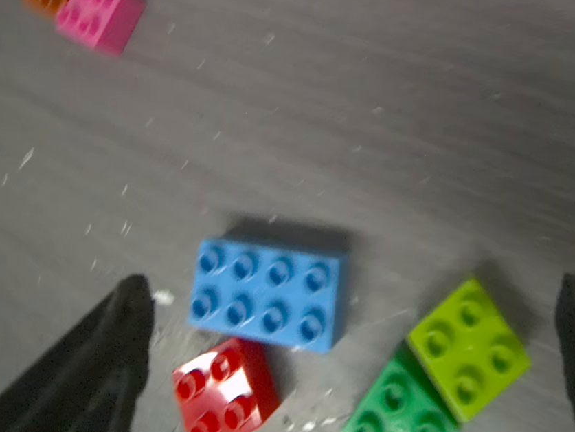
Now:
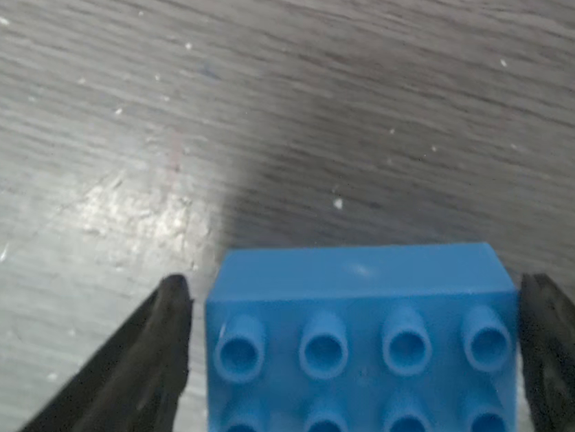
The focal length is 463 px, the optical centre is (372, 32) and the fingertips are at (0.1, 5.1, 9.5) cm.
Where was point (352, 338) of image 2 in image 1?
[258, 263]
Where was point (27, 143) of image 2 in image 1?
[149, 176]
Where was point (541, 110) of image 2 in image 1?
[377, 176]
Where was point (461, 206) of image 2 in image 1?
[330, 226]
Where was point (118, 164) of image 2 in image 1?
[180, 188]
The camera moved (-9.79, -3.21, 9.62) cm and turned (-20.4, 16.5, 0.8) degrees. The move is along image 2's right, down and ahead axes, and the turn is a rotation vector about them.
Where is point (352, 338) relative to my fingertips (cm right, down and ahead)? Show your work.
In image 1: (258, 263)
Lens distortion: small
Without the rotation = (258, 263) rotated by (20.4, -16.5, -0.8) degrees = (125, 98)
Shift in y = 98 − 338 = -240 px
Pixels from centre = 98 − 32 = 66 px
Depth = (focal length × move down − pixels from centre × move ahead) / shift = (463 × (-3.21) − 66 × 9.62) / (-240) = (-1486.23 − 634.92) / (-240) = -2121.15 / (-240) = 8.8 cm
Right of the camera ≈ -0.4 cm
Down from the camera ≈ 5.4 cm
Offset = (right, down, depth) − fingertips = (-0.4, 5.4, 8.8) − (0.1, 5.1, 9.5) = (-0.5, 0.3, -0.7) cm
Is that point where the fingertips would close? yes
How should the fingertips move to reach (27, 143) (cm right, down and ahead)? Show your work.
In image 1: (149, 176)
Lens distortion: small, but non-square pixels can throw off triangulation
Depth ≈ 10.4 cm
Right of the camera ≈ -7.8 cm
Down from the camera ≈ 2.3 cm
Offset = (right, down, depth) − fingertips = (-7.8, 2.3, 10.4) − (0.1, 5.1, 9.5) = (-7.9, -2.8, 0.9) cm
Is that point where the fingertips would close? no
